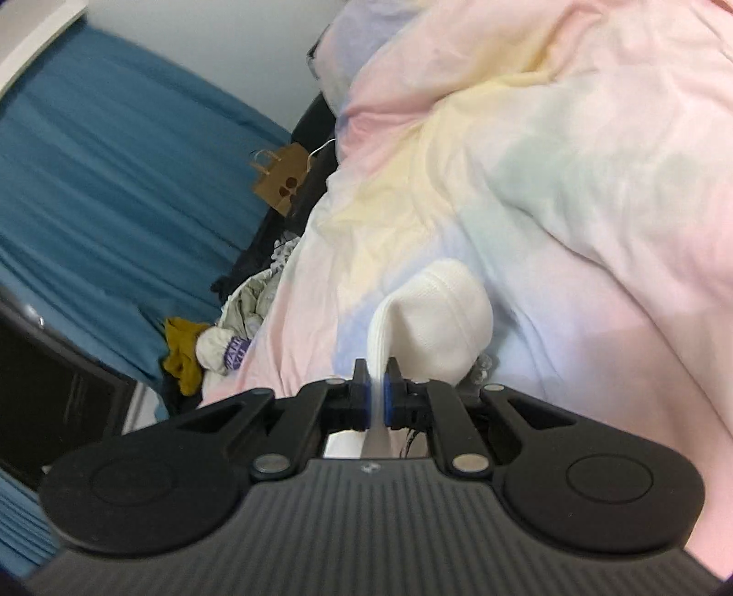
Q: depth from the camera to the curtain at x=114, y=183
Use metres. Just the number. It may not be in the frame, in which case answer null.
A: 1.275
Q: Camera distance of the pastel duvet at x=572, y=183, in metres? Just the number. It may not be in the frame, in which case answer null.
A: 0.186
